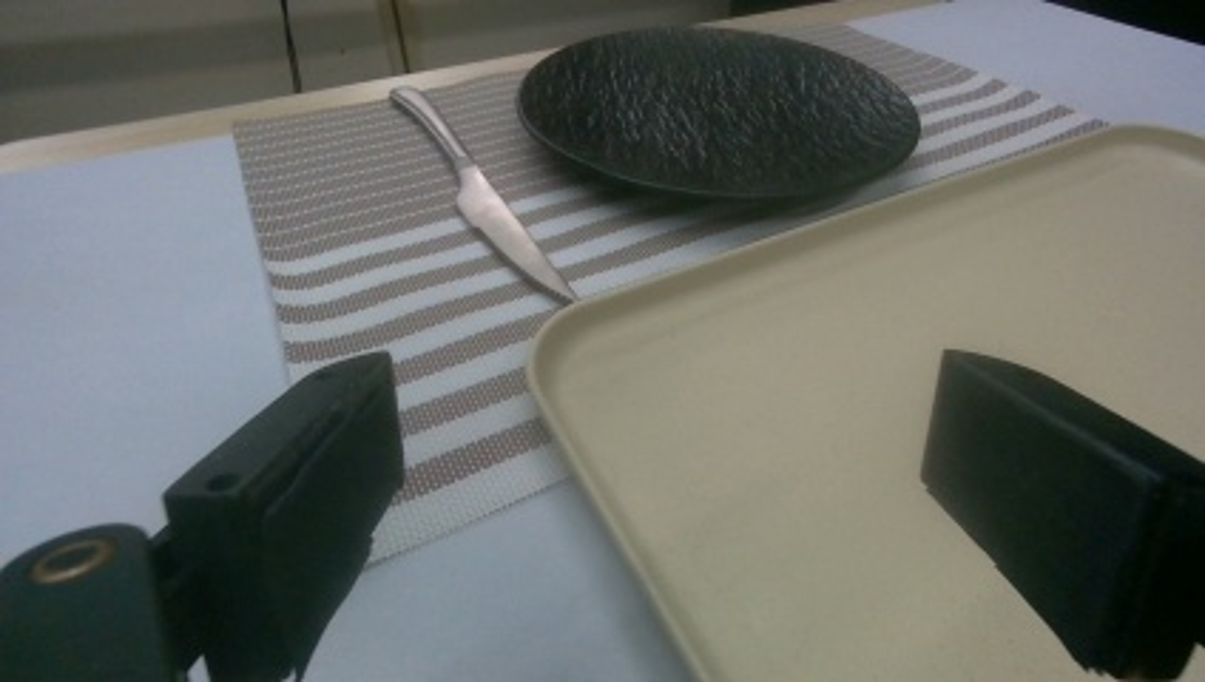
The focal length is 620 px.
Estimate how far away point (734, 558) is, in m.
0.16
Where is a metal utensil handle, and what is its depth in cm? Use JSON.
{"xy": [413, 100], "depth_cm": 36.1}
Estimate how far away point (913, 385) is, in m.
0.20
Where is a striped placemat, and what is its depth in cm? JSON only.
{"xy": [390, 282], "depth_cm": 24.3}
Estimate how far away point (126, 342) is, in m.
0.21
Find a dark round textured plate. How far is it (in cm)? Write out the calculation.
Pixel: (714, 112)
Edges: (521, 113), (916, 113)
Apparent size = 916 - 521 = 395 px
Real size ≈ 20.1 cm
Depth = focal length × real size / apparent size = 620 × 20.1 / 395 = 31.5 cm
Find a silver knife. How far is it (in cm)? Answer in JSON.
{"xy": [484, 206], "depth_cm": 27.8}
